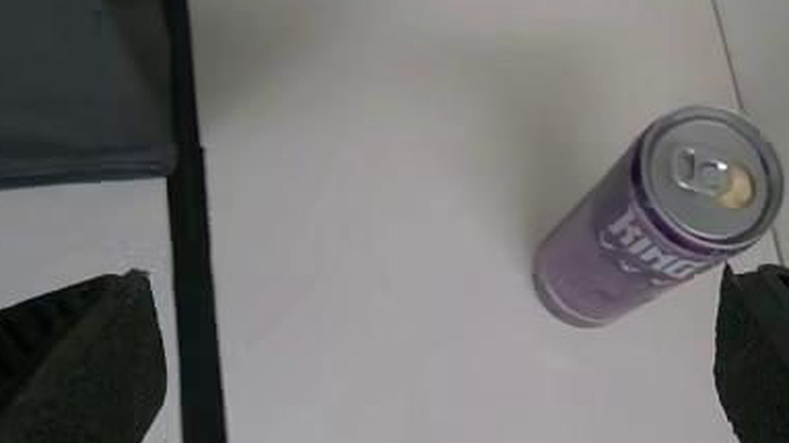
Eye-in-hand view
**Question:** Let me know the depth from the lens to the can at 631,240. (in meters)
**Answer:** From where the picture was taken, the can at 631,240 is about 0.299 m away.

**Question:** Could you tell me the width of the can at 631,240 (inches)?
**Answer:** The width across the can at 631,240 works out to 2.0 in.

